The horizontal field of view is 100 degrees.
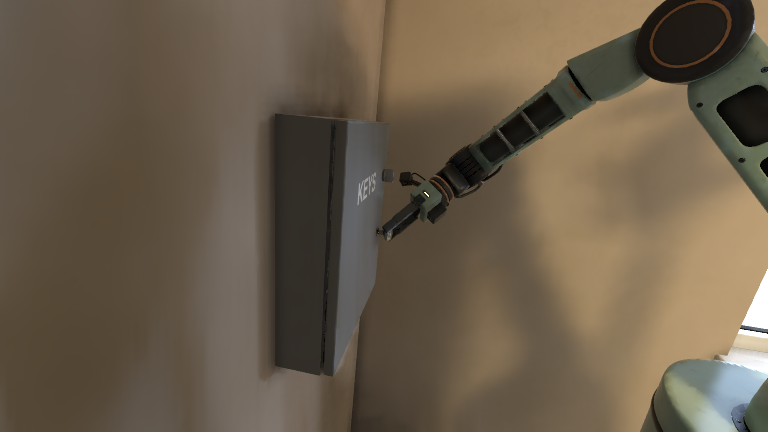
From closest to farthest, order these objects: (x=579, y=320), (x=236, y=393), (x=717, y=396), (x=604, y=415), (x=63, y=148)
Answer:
(x=63, y=148)
(x=236, y=393)
(x=717, y=396)
(x=579, y=320)
(x=604, y=415)

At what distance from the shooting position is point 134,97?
0.698 ft

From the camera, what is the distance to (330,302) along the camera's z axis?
17.32 inches

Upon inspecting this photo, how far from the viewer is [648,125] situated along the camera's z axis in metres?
0.835

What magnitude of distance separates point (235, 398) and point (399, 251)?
0.704 meters

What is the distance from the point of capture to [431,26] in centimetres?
86.4

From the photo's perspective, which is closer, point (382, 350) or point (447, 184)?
point (447, 184)

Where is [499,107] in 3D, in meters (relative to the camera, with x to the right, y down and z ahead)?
(0.313, -0.294, 0.886)

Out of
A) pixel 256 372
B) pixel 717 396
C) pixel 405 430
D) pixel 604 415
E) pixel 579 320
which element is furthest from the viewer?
pixel 405 430

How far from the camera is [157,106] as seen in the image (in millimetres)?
231

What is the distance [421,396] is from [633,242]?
84.9 cm

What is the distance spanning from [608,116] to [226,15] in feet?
2.999

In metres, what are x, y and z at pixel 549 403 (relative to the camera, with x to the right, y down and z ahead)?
(0.554, 0.628, 1.095)

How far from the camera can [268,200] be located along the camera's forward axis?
1.321 ft

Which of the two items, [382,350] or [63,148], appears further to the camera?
[382,350]

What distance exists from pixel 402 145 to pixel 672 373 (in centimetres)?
75.5

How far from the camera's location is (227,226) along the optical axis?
0.329 metres

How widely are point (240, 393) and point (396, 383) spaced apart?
0.904 m

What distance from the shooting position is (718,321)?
93.0 centimetres

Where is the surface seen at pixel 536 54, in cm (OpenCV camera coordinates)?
(39.1, -41.4, 83.8)

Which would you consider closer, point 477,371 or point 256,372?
point 256,372

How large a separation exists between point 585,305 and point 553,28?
0.779 metres

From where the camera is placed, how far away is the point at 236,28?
0.301 meters
